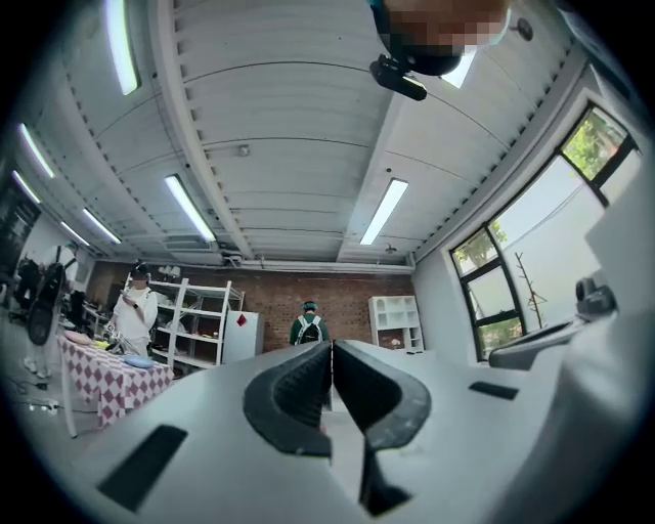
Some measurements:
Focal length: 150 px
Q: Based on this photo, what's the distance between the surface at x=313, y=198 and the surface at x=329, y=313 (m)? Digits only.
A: 2.22
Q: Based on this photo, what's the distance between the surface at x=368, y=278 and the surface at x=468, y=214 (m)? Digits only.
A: 2.39
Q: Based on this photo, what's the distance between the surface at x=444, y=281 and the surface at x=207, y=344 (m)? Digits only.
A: 4.86
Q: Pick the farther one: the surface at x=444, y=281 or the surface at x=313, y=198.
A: surface at x=444, y=281
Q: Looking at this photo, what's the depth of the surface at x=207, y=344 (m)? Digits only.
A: 2.36
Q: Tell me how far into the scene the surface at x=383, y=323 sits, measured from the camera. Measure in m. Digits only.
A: 2.93
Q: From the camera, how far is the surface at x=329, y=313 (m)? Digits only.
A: 3.11
